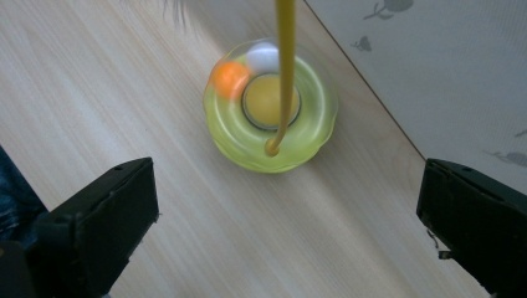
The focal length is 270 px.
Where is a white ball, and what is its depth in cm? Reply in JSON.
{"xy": [262, 54], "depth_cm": 17.7}
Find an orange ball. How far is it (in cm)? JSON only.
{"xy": [231, 73], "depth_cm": 17.6}
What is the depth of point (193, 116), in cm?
21.7
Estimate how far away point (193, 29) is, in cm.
22.4
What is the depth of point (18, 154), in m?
0.21
